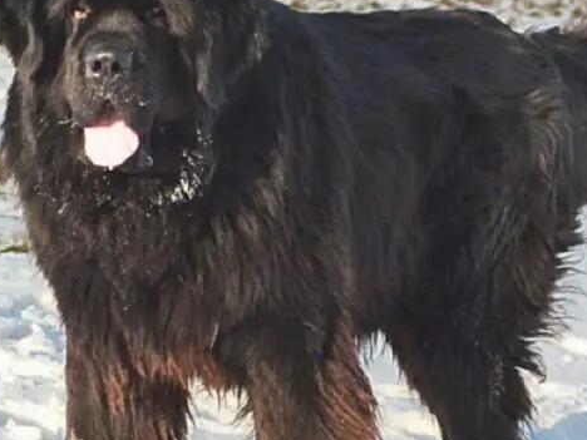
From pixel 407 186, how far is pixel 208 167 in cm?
71

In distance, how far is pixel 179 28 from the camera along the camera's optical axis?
10.3 ft

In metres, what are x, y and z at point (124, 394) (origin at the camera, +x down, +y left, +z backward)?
(0.40, 0.39, -3.36)

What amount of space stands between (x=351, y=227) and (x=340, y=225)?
89 mm

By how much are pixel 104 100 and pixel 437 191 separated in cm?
110

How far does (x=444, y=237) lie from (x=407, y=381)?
43 cm

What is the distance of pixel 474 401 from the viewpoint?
12.4 feet

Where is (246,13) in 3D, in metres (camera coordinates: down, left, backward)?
(-0.45, 0.10, -3.16)

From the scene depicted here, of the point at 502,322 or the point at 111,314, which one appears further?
the point at 502,322

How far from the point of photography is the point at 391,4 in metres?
21.2

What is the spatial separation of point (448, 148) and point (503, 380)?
0.62 m

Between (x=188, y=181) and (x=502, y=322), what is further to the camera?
(x=502, y=322)

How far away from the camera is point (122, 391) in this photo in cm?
336

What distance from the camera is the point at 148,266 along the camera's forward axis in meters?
3.15

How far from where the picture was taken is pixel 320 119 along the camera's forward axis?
3.34 meters

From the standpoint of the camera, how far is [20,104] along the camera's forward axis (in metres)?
3.29

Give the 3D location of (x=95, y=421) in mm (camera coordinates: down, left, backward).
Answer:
(473, 462, -3397)

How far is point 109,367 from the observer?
3.31m

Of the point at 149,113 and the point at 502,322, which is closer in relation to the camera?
the point at 149,113

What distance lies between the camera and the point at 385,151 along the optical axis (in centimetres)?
361

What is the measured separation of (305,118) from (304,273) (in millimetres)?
354
